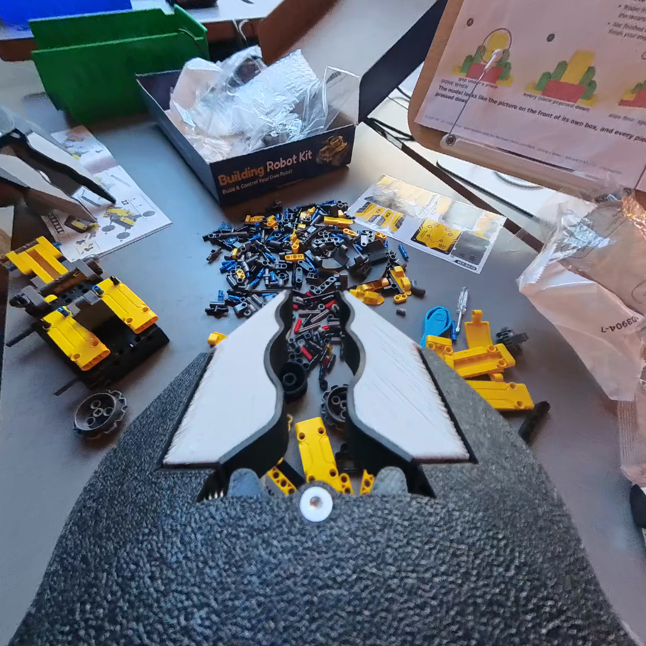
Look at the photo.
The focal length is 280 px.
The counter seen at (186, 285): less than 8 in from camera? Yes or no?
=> no
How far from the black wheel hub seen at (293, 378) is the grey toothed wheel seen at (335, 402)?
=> Around 1.7 in.
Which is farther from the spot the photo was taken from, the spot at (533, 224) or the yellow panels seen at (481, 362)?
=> My answer is the spot at (533, 224).
